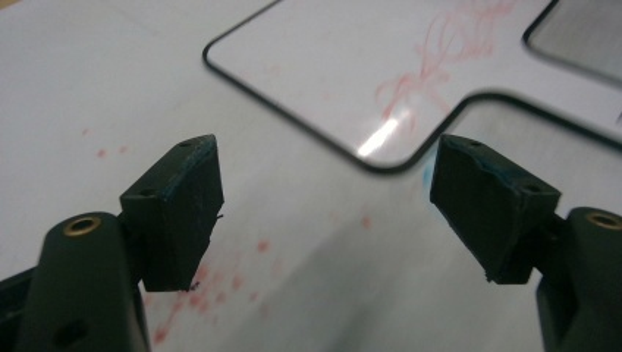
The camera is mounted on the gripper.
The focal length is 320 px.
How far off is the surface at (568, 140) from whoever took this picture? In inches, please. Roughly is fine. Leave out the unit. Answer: 6
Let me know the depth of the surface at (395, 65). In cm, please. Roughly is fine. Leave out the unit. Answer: 19
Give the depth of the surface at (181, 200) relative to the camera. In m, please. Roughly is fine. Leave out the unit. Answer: 0.08
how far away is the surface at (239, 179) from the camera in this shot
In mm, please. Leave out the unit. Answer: 158
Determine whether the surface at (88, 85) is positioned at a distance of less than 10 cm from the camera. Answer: no
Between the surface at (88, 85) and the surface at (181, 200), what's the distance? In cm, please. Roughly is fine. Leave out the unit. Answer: 19
